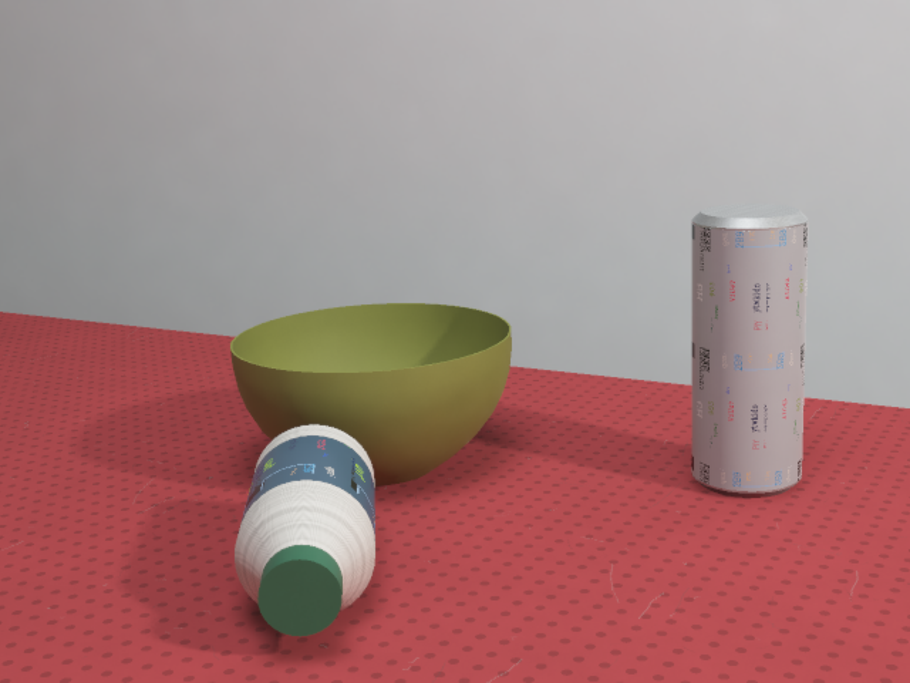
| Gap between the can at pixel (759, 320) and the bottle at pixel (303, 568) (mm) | 158mm |
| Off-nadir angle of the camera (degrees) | 76 deg |
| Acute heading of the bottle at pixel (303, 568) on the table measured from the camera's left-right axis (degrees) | 86 deg |
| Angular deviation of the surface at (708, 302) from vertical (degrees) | 0 deg |
